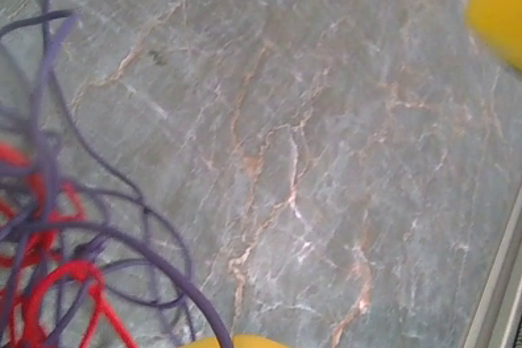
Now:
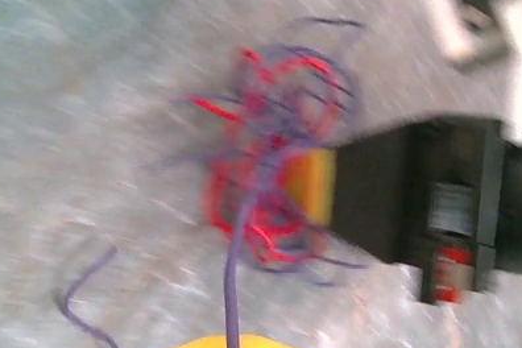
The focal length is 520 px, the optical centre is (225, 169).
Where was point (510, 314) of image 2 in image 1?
[428, 233]
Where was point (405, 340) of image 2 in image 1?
[304, 303]
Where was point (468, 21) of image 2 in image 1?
moved
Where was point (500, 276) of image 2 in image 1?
[414, 192]
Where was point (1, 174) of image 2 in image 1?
out of view
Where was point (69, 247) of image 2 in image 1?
out of view
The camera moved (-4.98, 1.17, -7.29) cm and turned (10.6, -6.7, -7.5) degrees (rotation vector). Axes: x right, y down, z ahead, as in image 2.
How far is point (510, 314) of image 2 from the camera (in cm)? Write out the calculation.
In image 1: (428, 233)
Lens distortion: small
Corrected for the turn = (428, 233) rotated by (-10.6, 6.7, 7.5) degrees = (496, 374)
Disparity in y = 374 - 314 = 60 px
Pixels from centre = 374 - 169 = 205 px
Depth = (focal length * move down - pixels from centre * move ahead) / disparity = (520 * 1.17 - 205 * (-7.29)) / 60 = (608.4 - (-1494.45)) / 60 = 2102.85 / 60 = 35.0 cm
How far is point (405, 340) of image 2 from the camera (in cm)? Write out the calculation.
In image 1: (304, 303)
Lens distortion: small
Corrected for the turn = (304, 303) rotated by (-10.6, 6.7, 7.5) degrees = (349, 431)
Disparity in y = 431 - 340 = 91 px
Pixels from centre = 431 - 169 = 262 px
Depth = (focal length * move down - pixels from centre * move ahead) / disparity = (520 * 1.17 - 262 * (-7.29)) / 91 = (608.4 - (-1909.98)) / 91 = 2518.38 / 91 = 27.7 cm
